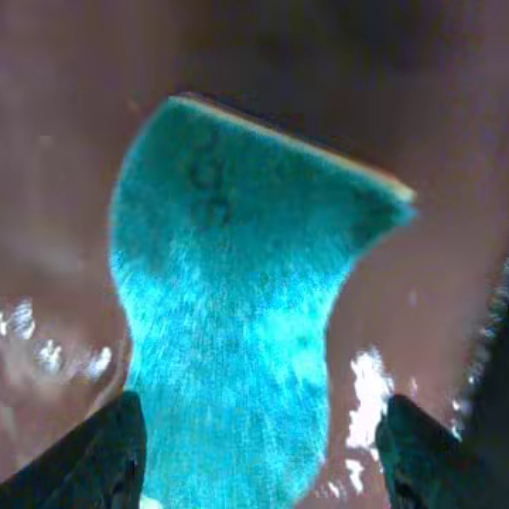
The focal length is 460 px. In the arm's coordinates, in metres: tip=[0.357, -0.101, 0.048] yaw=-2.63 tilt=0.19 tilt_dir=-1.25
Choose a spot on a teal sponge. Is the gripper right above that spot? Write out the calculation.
Teal sponge: pixel (231, 325)
Spot straight below the gripper: (255, 342)
Offset right in the picture ≈ -0.007 m
Offset up in the picture ≈ 0.005 m
Picture right, in the arm's axes = (cos(yaw), sin(yaw)) = (cos(-2.63), sin(-2.63)) = (-0.872, -0.490)
Picture up, in the arm's axes = (-sin(yaw), cos(yaw)) = (0.490, -0.872)
Move = offset right * picture right + offset up * picture up = -0.007 * (-0.872, -0.490) + 0.005 * (0.490, -0.872) = (0.009, -0.001) m
Target = tip + move = (0.357, -0.101) + (0.009, -0.001) = (0.366, -0.102) m
Length of the move = sqrt(0.009^2 + (-0.001)^2) = 0.009 m
Lined up (within 0.02 m)? 0.009 < 0.02, so yes
